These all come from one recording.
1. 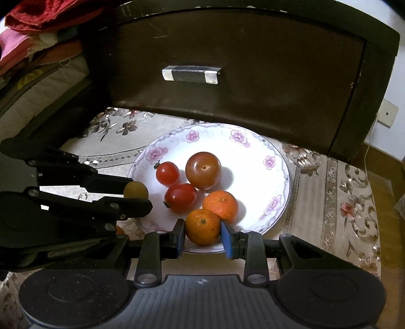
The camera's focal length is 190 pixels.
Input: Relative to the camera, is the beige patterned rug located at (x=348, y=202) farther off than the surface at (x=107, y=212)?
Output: Yes
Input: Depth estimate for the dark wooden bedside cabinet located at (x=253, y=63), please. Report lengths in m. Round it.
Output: 0.21 m
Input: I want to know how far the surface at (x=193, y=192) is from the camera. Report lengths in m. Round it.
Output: 0.20 m
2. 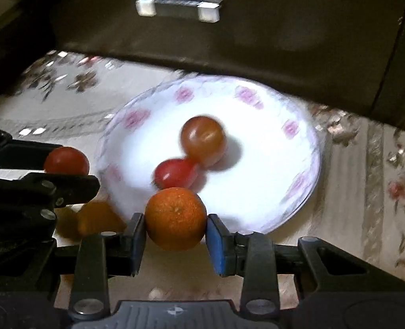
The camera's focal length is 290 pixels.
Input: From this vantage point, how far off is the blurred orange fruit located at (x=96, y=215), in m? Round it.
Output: 0.20 m
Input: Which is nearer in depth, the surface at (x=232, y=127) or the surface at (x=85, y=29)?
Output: The surface at (x=232, y=127)
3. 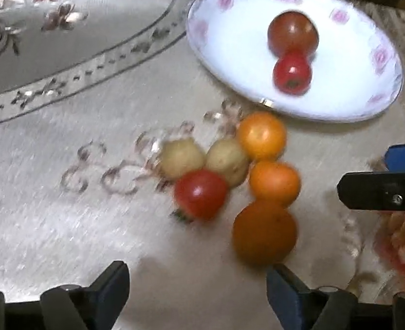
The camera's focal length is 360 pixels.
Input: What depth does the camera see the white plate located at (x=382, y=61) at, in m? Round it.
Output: 0.28 m
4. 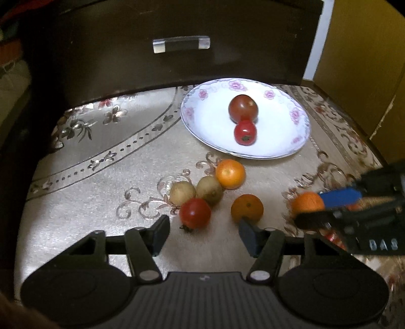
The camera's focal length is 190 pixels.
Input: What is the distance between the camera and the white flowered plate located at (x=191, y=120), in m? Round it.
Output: 0.24 m
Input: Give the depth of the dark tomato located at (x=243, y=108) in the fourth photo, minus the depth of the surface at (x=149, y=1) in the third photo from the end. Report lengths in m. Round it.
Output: -0.04 m
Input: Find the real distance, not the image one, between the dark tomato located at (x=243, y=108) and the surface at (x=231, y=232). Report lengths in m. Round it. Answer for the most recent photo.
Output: 0.16 m
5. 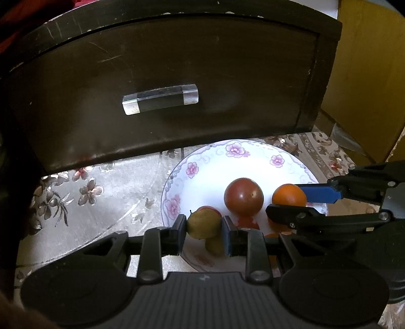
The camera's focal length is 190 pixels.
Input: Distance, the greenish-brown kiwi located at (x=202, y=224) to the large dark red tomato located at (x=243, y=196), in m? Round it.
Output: 0.06 m
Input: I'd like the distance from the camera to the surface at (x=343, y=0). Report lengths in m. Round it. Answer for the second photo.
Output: 0.22 m
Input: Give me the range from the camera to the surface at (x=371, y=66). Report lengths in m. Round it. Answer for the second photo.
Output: 0.25 m
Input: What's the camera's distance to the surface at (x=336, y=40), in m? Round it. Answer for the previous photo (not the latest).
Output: 0.53 m
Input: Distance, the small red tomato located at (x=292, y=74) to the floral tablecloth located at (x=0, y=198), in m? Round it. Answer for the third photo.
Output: 0.21 m
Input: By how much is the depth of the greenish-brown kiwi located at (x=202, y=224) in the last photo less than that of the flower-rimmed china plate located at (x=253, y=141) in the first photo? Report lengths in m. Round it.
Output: 0.10 m
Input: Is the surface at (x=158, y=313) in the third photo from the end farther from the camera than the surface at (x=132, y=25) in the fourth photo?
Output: No
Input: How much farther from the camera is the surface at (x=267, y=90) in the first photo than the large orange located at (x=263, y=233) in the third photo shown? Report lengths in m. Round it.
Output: 0.04 m
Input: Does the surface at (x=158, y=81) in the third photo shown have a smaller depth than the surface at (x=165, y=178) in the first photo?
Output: No
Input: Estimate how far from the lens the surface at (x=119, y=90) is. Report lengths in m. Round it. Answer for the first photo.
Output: 0.34 m
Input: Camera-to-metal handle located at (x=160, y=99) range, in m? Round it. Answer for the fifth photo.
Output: 0.20 m
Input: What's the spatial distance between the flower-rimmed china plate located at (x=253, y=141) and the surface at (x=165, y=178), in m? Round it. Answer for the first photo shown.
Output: 0.12 m
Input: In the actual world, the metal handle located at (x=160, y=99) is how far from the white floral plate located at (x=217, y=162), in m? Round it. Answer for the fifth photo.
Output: 0.11 m
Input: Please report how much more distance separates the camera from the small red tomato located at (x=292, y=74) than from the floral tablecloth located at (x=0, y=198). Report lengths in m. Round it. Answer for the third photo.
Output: 0.05 m
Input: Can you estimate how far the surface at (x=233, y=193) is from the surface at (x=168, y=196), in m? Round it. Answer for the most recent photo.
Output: 0.07 m
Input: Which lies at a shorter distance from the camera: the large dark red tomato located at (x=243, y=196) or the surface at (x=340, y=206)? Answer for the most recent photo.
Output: The large dark red tomato located at (x=243, y=196)
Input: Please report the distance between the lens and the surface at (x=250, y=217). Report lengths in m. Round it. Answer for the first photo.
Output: 0.19 m
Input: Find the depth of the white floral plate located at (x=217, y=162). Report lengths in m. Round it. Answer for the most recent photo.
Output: 0.25 m
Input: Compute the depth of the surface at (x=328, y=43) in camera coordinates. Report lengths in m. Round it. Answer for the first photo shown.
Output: 0.14 m
